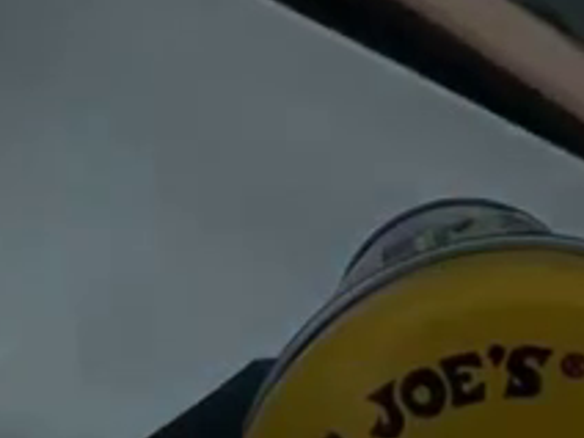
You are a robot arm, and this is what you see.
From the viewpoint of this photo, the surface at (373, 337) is 7 centimetres away.
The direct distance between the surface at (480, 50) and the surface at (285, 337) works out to 9 centimetres.
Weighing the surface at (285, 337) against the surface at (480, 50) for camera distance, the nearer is the surface at (285, 337).
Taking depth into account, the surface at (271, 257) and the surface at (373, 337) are 11 centimetres apart.
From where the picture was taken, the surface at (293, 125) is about 18 centimetres away.
